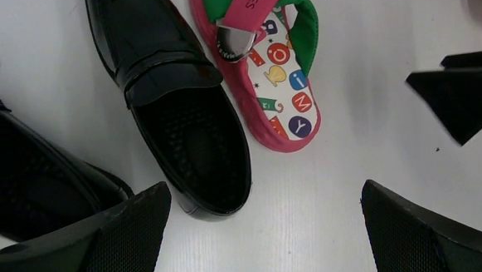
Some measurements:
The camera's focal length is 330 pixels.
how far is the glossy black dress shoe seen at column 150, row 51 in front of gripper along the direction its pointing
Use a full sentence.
Measured along the approach axis, the fingertips are short of the glossy black dress shoe seen at column 150, row 51 by 0.165 m.
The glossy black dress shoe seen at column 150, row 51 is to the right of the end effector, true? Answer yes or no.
No
